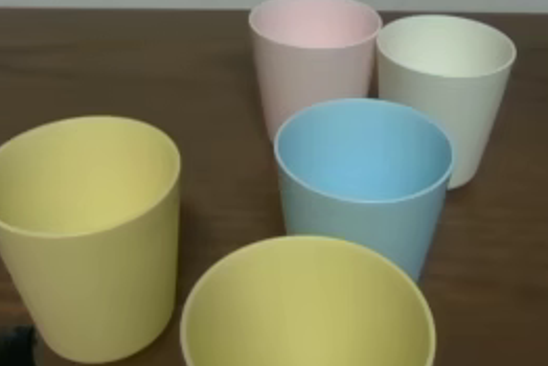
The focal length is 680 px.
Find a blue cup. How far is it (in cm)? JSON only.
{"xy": [360, 147], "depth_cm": 32.1}
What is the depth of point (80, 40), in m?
0.54
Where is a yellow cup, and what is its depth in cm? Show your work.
Pixel: (78, 180)
Edge pixels: (76, 120), (76, 360)
Apparent size = 360 - 120 = 240 px
Actual size ≈ 10.0 cm
Distance = focal length × actual size / apparent size = 680 × 10.0 / 240 = 28.3 cm
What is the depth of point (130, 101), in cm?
46.7
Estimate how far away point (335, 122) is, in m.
0.31
